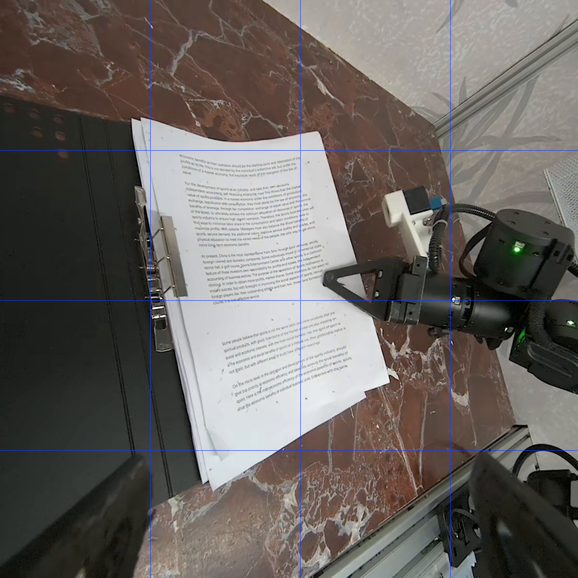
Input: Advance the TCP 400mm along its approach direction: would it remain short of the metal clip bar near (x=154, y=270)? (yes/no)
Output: no
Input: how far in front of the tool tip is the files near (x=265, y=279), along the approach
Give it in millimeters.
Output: 263
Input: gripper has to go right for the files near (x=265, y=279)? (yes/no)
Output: no
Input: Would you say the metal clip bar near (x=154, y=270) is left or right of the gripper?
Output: left
